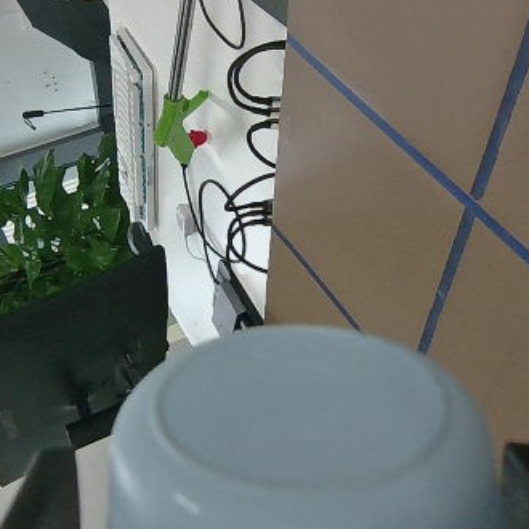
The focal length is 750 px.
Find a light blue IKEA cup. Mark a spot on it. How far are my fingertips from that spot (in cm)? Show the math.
Where the fingertips would meet: pixel (284, 467), depth ≈ 16.0 cm
Light blue IKEA cup: pixel (284, 454), depth ≈ 11.2 cm
Forward = object depth - fingertip depth = 11.2 - 16.0 = -4.8 cm
Right of the fingertips ≈ -0.3 cm
Down from the fingertips ≈ -1.9 cm
Distance = √(forward² + right² + down²) = √((-4.8)² + (-0.3)² + (-1.9)²) = 5.2 cm
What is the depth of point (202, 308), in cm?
142.0
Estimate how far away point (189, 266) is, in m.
1.405
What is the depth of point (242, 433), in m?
0.116
